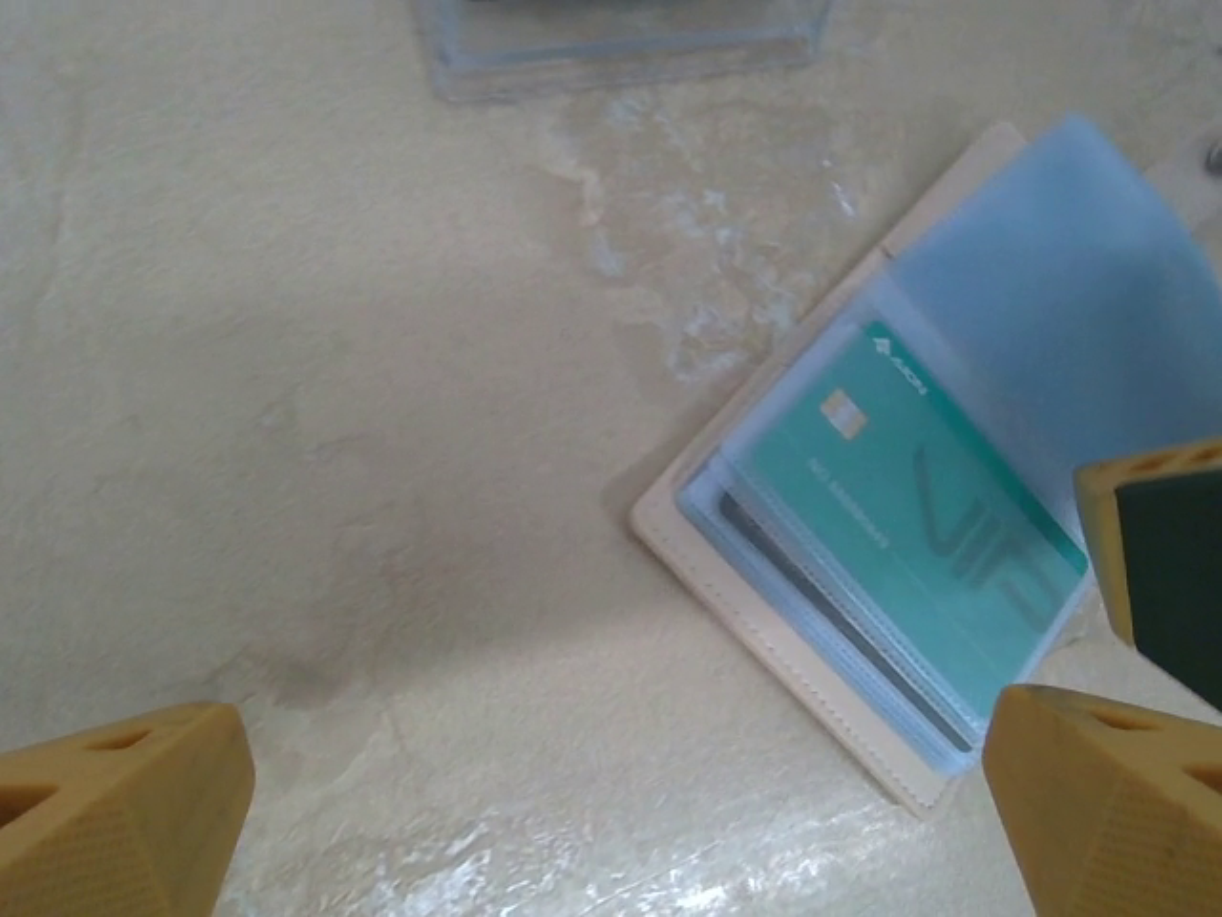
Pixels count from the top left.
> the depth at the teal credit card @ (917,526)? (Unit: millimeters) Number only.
180
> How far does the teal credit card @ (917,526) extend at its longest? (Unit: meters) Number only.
0.091
